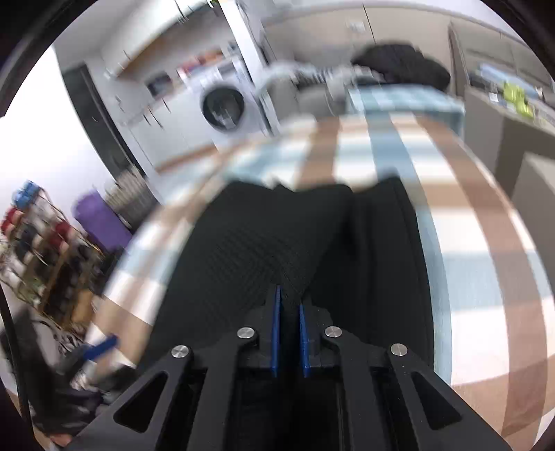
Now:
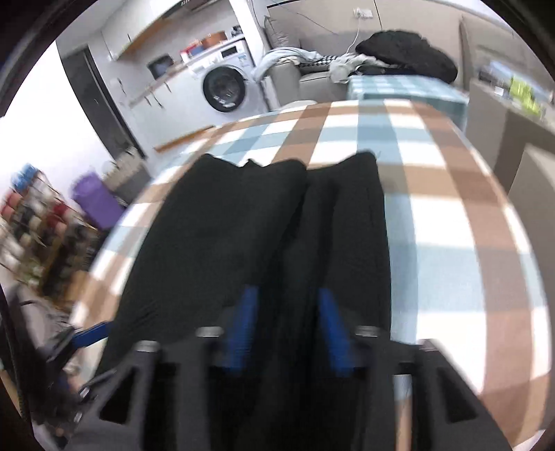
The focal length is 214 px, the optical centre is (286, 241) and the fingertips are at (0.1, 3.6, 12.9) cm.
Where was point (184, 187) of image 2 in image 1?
[213, 209]
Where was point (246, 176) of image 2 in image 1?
[281, 199]
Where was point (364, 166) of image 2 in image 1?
[398, 190]
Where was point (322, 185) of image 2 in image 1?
[363, 207]
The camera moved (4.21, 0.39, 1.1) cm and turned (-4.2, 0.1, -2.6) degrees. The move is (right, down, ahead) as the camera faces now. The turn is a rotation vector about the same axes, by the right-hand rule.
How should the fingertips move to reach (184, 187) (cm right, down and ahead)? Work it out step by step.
Same point in image 1: (213, 209)
Lens distortion: too large to triangulate
Depth by eye ≈ 24.0 cm
Right of the camera ≈ -12.7 cm
Down from the camera ≈ -6.7 cm
Offset = (right, down, depth) - fingertips = (-12.7, -6.7, 24.0) - (0.1, 3.6, 12.9) = (-12.8, -10.3, 11.1) cm
Between the fingers? no
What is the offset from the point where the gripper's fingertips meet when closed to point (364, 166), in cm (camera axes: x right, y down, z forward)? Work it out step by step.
Same point in image 1: (398, 190)
Lens distortion: too large to triangulate
Depth by eye ≈ 21.9 cm
Right of the camera ≈ 8.8 cm
Down from the camera ≈ -8.4 cm
Offset = (right, down, depth) - fingertips = (8.8, -8.4, 21.9) - (0.1, 3.6, 12.9) = (8.7, -12.0, 9.0) cm
Between the fingers? no
